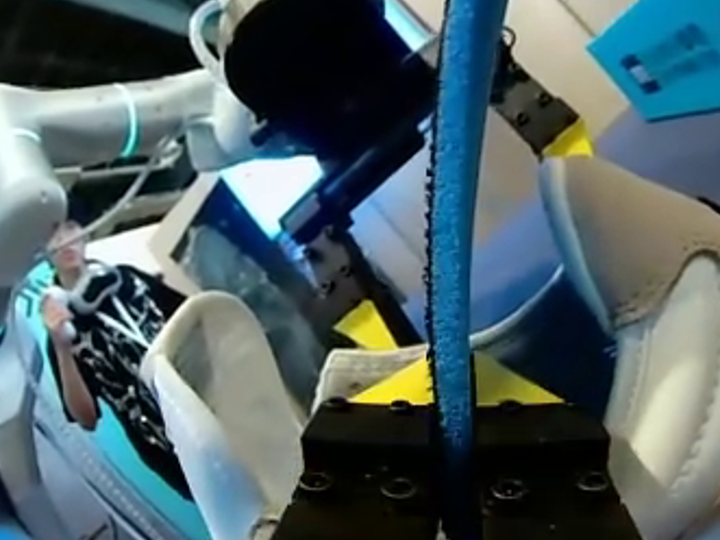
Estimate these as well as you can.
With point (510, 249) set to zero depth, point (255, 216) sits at 132.3cm.
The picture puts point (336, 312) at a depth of 19.2cm.
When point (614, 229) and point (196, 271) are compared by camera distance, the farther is point (196, 271).
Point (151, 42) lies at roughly 471.8cm from the camera.
